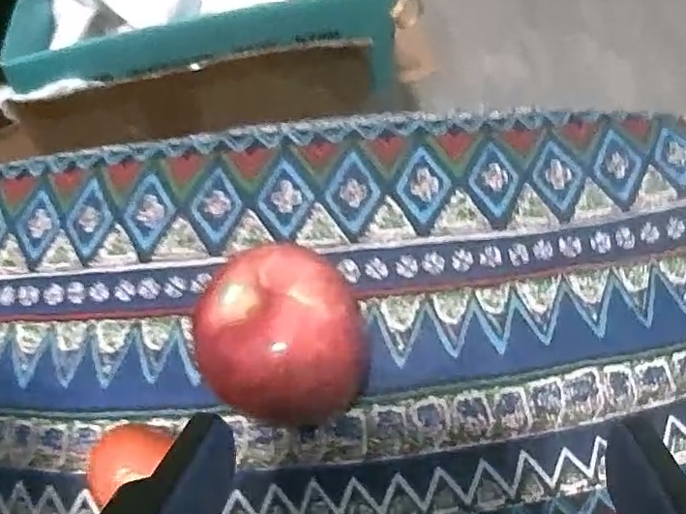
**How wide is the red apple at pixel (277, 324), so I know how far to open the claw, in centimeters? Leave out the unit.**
6.6

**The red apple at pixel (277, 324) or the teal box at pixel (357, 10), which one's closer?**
red apple

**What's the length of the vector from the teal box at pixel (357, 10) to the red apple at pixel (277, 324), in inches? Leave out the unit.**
13.4

